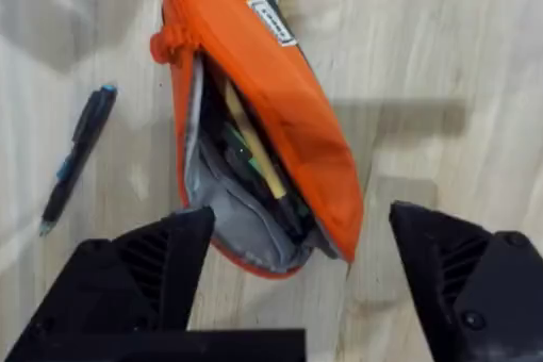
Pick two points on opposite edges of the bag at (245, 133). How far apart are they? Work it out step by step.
Real span ≈ 9.9 cm
Endpoints: (176, 150), (332, 113)
Span in the image = √((332 − 176)² + (150 − 113)²) = 160 px
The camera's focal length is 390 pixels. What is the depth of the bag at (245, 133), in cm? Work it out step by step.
Depth = focal length × real span ÷ span in the image = 390 × 9.9 ÷ 160 = 24.1 cm
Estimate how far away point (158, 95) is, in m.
0.315
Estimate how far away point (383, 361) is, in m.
0.364
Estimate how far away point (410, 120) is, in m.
0.313
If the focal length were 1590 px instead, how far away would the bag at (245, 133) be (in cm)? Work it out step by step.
Depth = focal length × real span ÷ span in the image = 1590 × 9.9 ÷ 160 = 98.4 cm
